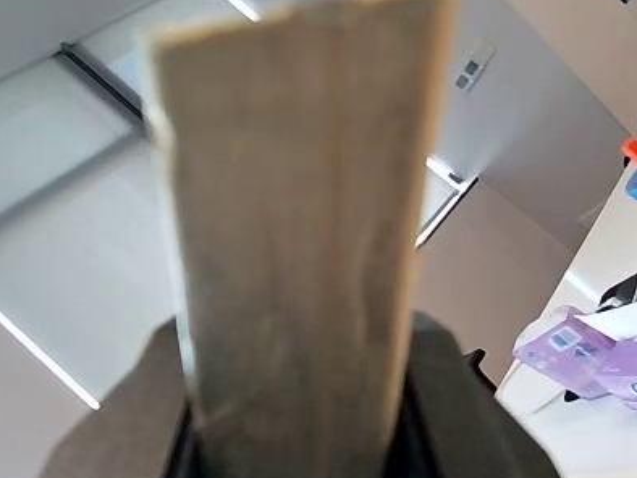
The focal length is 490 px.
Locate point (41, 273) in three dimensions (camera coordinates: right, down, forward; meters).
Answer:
(-1.049, 0.131, 1.794)

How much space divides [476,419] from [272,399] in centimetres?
2.6

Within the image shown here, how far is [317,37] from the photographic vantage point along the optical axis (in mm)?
49

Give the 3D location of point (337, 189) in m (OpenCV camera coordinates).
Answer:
(0.002, -0.005, 0.054)

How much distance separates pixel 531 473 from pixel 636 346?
57.4 centimetres

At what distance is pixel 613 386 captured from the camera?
1.786ft

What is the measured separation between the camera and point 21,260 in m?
1.792

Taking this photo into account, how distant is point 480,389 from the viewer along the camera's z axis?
0.214 feet

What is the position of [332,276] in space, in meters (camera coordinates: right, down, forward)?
(0.002, 0.004, 0.056)

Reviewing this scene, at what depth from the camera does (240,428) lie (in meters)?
0.058

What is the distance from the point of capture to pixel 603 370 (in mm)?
553

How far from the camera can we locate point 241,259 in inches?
2.15

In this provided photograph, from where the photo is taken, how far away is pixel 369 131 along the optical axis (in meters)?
0.052

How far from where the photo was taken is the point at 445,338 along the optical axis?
0.242 feet

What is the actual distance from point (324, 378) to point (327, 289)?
0.011m

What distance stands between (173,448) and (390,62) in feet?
0.159

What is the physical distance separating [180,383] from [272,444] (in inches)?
0.59
